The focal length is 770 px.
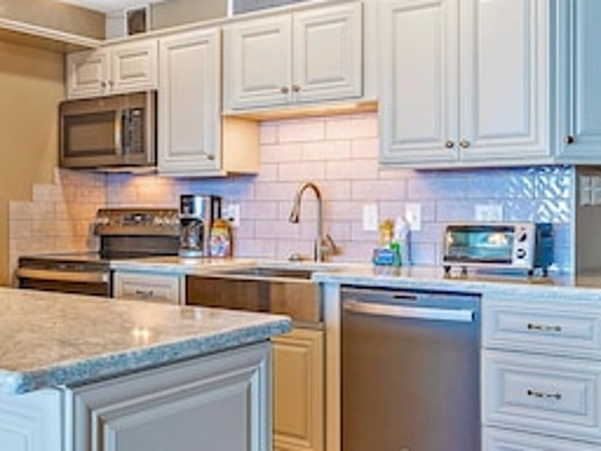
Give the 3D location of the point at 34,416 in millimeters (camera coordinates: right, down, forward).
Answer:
(-449, 332, 1385)

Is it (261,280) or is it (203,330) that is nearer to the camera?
(203,330)

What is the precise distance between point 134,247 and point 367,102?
190 cm

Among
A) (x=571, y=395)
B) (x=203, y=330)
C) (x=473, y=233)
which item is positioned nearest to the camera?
(x=203, y=330)

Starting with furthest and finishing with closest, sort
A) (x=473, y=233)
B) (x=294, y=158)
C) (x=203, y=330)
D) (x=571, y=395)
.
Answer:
1. (x=294, y=158)
2. (x=473, y=233)
3. (x=571, y=395)
4. (x=203, y=330)

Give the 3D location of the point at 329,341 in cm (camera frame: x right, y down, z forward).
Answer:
(13, 48, 313)

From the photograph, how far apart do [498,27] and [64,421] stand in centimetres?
235

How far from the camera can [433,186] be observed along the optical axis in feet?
11.7

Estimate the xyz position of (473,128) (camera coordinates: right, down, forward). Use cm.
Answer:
(71, -40, 311)

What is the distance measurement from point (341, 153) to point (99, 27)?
6.22 ft

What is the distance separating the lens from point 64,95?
5.03m

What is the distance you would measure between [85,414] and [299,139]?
9.51ft

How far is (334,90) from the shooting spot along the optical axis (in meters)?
3.58

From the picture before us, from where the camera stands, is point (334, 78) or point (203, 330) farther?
point (334, 78)

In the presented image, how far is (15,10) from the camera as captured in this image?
14.8ft

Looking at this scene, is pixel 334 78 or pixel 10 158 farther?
pixel 10 158

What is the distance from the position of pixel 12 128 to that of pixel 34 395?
12.0 ft

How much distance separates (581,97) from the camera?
9.53ft

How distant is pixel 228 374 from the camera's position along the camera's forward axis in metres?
1.65

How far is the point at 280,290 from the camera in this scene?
3258 mm

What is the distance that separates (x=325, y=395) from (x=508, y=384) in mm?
852

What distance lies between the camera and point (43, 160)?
193 inches

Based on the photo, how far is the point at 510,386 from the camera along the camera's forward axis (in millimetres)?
2574
